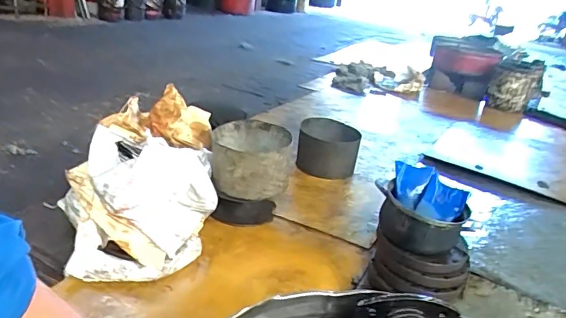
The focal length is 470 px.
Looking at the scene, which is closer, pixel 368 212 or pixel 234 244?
pixel 234 244

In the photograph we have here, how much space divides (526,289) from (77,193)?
1.41 m

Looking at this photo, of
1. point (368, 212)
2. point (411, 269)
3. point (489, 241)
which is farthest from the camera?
point (368, 212)

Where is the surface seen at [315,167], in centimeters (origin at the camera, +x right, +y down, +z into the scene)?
(14.7, 3.8, 209.6)

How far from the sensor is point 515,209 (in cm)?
194.4

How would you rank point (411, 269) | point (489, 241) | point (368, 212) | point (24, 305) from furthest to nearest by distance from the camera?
point (368, 212), point (489, 241), point (411, 269), point (24, 305)

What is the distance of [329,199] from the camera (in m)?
1.96

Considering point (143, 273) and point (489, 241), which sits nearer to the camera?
point (143, 273)

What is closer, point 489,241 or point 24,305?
point 24,305

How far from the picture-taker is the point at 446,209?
4.266ft

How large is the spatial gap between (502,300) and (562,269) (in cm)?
38.8

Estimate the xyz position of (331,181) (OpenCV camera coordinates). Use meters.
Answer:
(0.210, 0.098, 2.022)

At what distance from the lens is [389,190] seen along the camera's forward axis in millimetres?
1300

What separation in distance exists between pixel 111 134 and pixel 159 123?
197 mm

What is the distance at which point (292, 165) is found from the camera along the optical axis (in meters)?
2.14

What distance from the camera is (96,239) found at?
4.451 ft

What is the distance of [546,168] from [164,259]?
2017 mm

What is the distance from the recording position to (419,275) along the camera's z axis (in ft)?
4.17

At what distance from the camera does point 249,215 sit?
5.705 feet

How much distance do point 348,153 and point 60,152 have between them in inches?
49.10

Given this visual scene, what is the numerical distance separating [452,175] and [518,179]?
408 millimetres

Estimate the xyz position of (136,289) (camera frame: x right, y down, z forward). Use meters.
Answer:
(-0.415, 0.369, 1.320)

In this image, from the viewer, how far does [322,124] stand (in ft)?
7.12
